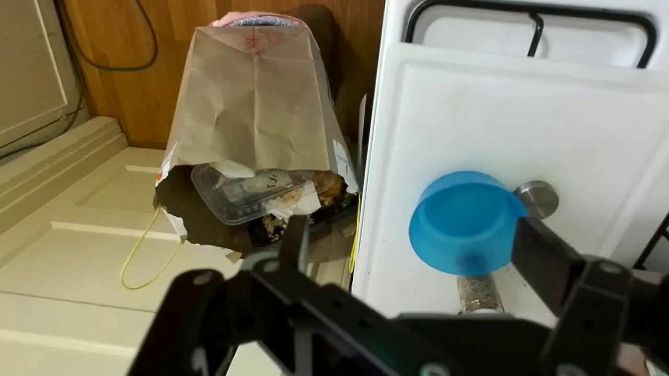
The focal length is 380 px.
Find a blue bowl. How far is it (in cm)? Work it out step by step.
Pixel: (468, 212)
Edges: (448, 273), (485, 174)
Size in the image = √((485 - 448)² + (273 - 174)²) = 106 px
Physical size ≈ 11.6 cm
Depth = focal length · physical size / size in the image = 380 · 11.6 / 106 = 41.6 cm
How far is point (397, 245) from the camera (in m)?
0.473
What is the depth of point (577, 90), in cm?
34.7
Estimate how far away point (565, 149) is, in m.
0.377
